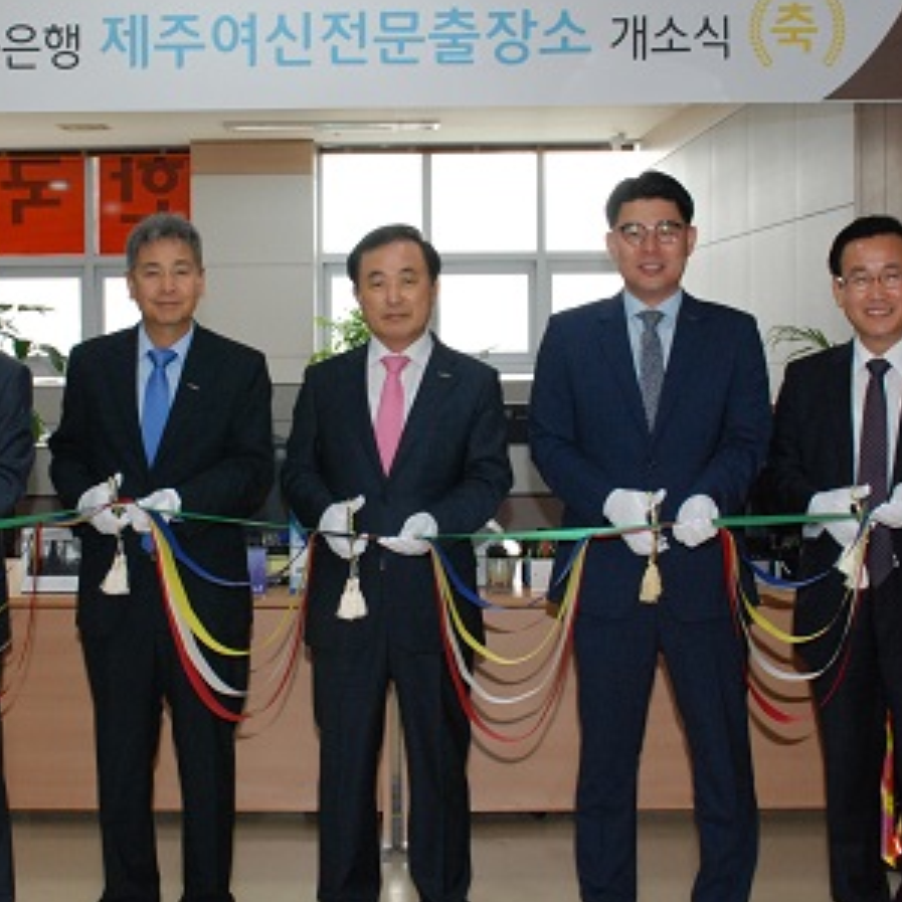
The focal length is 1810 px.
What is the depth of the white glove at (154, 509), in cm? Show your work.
Edge pixels: (129, 525), (180, 496)
Actual size: about 12.9 cm
Size in the image = sqrt((180 - 129)^2 + (525 - 496)^2) = 59 px
Distance = focal length * actual size / size in the image = 1810 * 12.9 / 59 = 395.7 cm
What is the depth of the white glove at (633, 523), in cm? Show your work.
Edge pixels: (636, 489), (637, 555)
Actual size: about 13.9 cm
Size in the image = sqrt((637 - 636)^2 + (555 - 489)^2) = 66 px
Distance = focal length * actual size / size in the image = 1810 * 13.9 / 66 = 381.2 cm
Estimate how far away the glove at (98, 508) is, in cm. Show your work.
Edge pixels: (114, 474), (114, 536)
Actual size: about 13.3 cm
Size in the image = 536 - 474 = 62 px
Distance = focal length * actual size / size in the image = 1810 * 13.3 / 62 = 388.3 cm
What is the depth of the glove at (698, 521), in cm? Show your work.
Edge pixels: (696, 494), (696, 548)
Actual size: about 11.3 cm
Size in the image = 548 - 494 = 54 px
Distance = focal length * actual size / size in the image = 1810 * 11.3 / 54 = 378.8 cm
